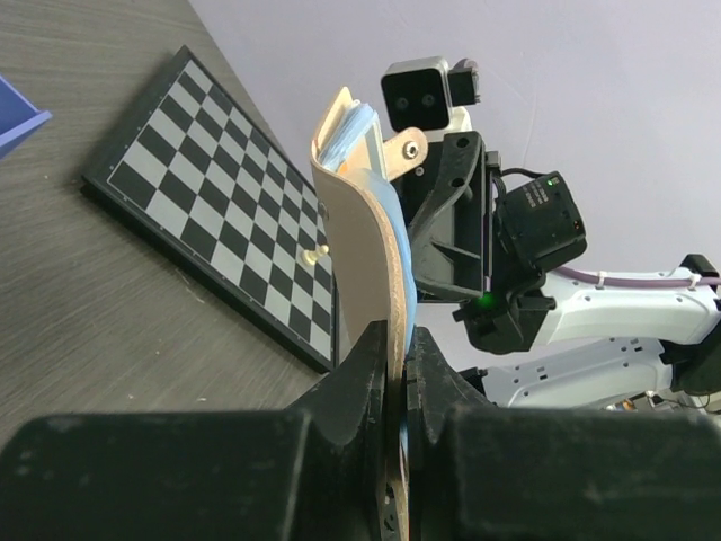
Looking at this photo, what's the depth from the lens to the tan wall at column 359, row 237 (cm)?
Approximately 14.0 cm.

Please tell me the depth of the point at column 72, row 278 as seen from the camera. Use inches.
Estimated at 14.0 in.

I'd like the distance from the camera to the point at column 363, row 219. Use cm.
The point at column 363, row 219 sits about 13.6 cm away.

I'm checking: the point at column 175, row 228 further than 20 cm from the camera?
Yep

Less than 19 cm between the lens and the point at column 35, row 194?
Nope

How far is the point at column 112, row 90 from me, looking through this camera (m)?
Maybe 0.496 m.

